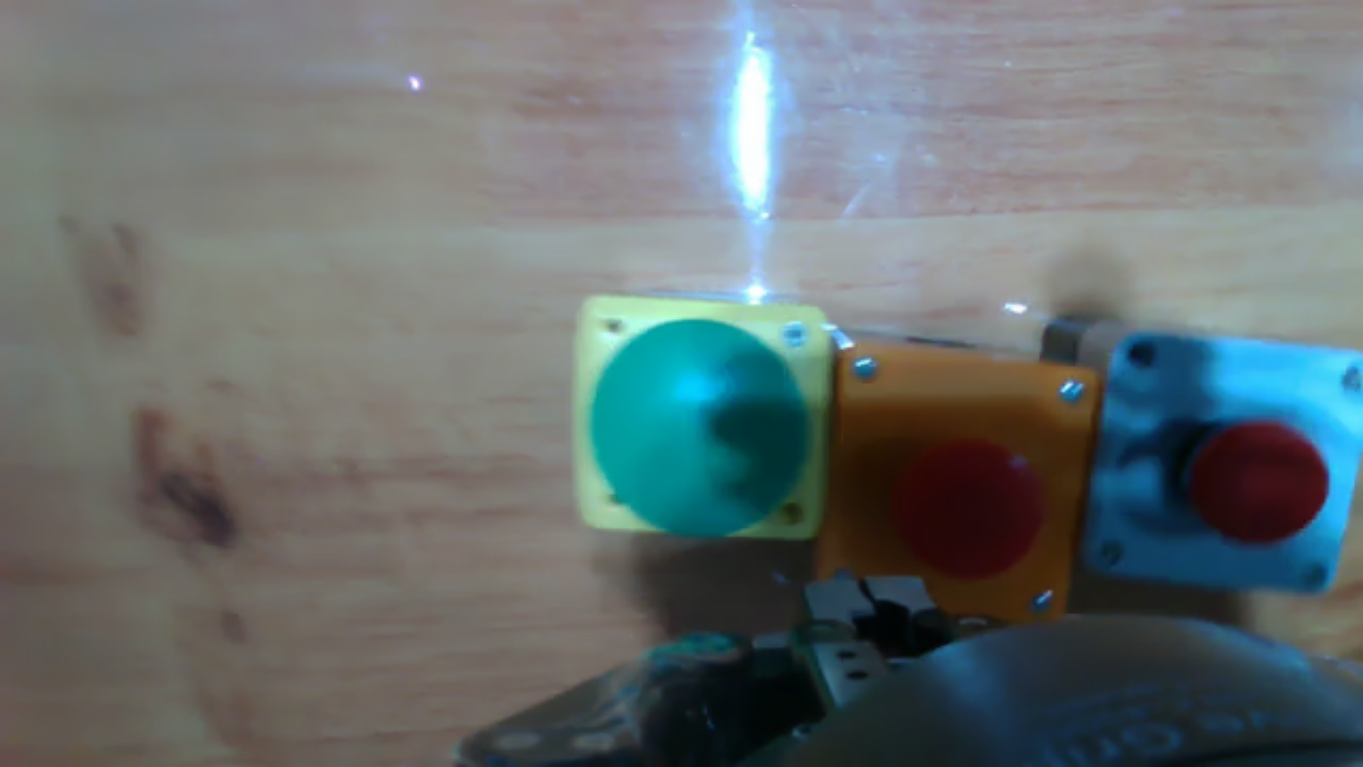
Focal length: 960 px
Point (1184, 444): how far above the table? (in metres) 0.072 m
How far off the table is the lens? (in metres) 0.344 m
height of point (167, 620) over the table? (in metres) 0.000 m
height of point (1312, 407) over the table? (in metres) 0.071 m
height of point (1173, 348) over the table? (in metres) 0.070 m
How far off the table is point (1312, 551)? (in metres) 0.073 m
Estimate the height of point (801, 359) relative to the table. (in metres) 0.067 m
